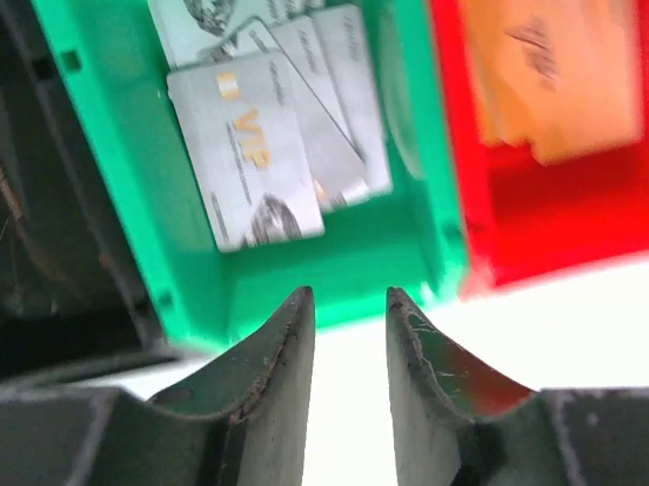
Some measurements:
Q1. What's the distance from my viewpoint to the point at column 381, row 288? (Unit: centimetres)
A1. 24 cm

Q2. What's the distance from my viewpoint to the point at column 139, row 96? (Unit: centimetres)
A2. 20 cm

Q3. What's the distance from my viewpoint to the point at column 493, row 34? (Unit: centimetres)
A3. 23 cm

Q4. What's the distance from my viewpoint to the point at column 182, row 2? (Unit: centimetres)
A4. 22 cm

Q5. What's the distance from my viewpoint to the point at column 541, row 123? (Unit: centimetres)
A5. 24 cm

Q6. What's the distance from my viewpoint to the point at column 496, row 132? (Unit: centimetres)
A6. 25 cm

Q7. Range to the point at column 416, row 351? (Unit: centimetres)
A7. 9 cm

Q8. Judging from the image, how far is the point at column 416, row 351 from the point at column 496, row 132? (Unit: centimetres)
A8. 18 cm

